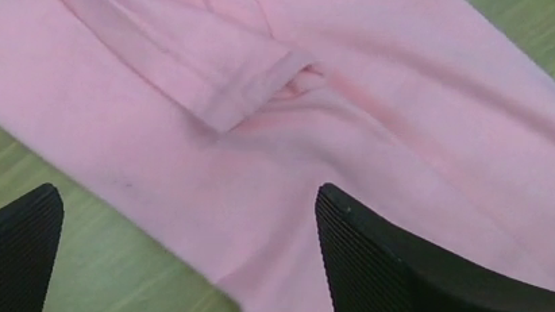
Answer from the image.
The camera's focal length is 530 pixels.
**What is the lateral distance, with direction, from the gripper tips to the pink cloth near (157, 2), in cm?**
left: 2.1

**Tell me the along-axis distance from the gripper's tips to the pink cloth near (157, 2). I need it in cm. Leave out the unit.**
15.4

